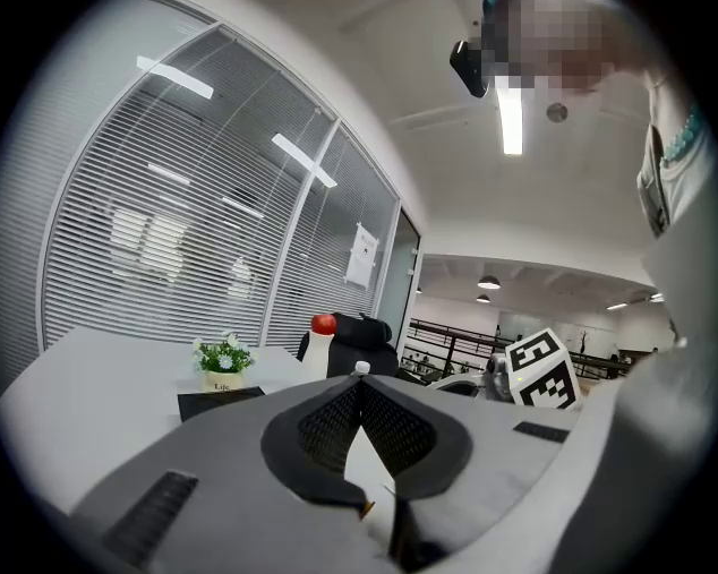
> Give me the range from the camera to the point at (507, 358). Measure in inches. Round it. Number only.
6
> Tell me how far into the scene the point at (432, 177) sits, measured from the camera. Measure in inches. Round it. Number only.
109
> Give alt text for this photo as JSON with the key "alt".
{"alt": "Fisheye view from a gripper over a pale table in an office, with glass partitions and blinds behind"}
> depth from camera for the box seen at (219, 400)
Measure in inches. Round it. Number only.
11
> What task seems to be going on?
Handling something with a gripper
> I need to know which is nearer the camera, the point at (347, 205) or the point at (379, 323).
point at (379, 323)
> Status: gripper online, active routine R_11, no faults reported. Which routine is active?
R_11
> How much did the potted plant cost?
The photo doesn't show what the potted plant cost.
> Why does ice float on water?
Ice floats because it is less dense than liquid water.
